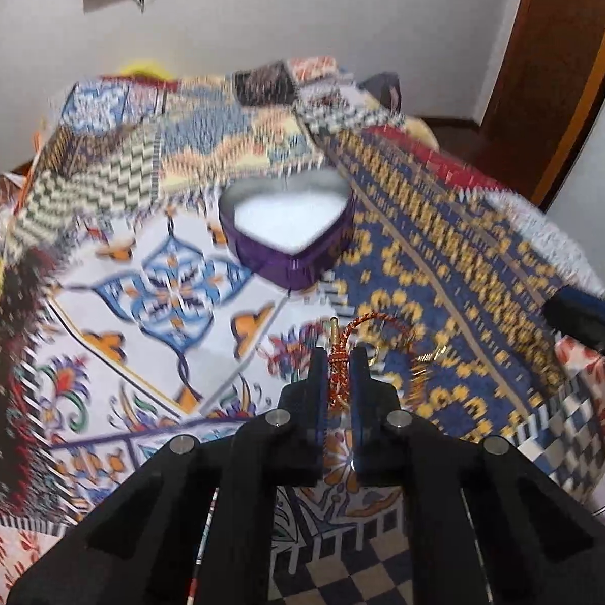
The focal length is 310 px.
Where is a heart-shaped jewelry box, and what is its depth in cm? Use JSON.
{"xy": [287, 227], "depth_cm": 20.7}
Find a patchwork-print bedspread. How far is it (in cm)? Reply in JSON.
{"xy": [129, 335], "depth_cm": 14.9}
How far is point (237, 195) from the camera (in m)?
0.226
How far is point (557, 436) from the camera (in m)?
0.136
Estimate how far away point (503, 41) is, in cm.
139.4
